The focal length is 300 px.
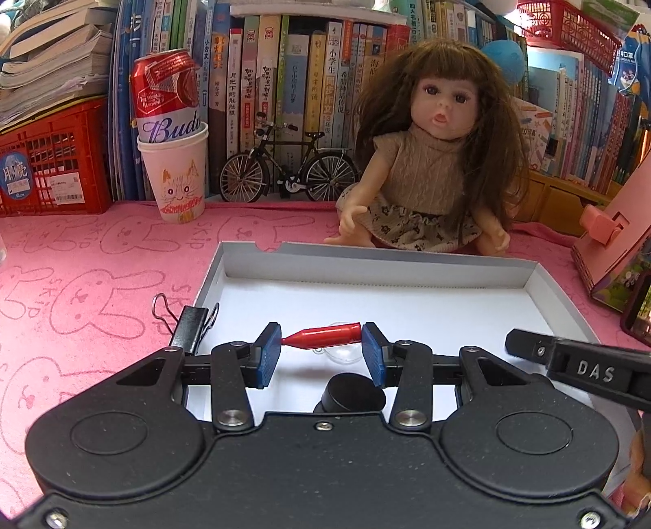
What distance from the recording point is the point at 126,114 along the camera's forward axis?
0.923 feet

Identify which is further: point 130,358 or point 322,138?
point 322,138

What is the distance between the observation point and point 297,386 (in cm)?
16.7

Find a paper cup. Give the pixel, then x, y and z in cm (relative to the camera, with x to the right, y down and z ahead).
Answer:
(179, 174), at (-14.5, -8.2, 27.3)

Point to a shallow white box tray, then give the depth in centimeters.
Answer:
[541, 276], 24.7 centimeters

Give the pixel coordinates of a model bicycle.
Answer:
[285,170]

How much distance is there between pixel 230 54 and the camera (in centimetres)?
28.5

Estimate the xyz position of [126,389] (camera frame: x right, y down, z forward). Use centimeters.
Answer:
(-5.1, 3.4, 6.1)

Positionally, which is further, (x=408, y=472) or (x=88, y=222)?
(x=88, y=222)

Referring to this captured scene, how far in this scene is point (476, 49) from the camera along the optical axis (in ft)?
0.666

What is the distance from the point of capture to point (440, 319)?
0.226 m

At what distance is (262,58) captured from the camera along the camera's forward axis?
0.983 ft

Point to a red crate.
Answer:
[53,162]

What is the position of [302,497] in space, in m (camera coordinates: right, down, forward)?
(-0.004, 0.040, 0.039)

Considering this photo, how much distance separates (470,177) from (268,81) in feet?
0.834

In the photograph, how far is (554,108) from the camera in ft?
1.060

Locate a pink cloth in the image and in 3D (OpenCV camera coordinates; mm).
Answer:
[94, 260], at (-228, 4, 238)

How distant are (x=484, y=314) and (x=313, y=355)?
154 mm

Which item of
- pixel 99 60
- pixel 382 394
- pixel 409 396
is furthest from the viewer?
pixel 99 60

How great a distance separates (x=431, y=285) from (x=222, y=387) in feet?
0.722

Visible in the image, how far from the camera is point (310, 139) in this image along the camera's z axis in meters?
0.359

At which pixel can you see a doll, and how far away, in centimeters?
(431, 162), 28.1 centimeters

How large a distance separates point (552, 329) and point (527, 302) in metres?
0.041
